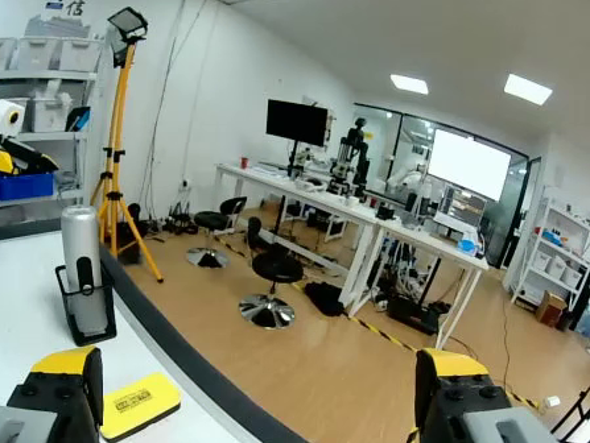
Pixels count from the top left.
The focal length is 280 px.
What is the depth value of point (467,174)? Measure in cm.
170.9 cm
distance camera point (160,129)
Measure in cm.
242.5 cm
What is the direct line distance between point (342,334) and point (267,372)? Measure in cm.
65.3 cm
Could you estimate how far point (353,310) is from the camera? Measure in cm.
195.9 cm
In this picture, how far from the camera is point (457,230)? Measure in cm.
171.4 cm
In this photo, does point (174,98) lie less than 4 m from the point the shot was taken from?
yes
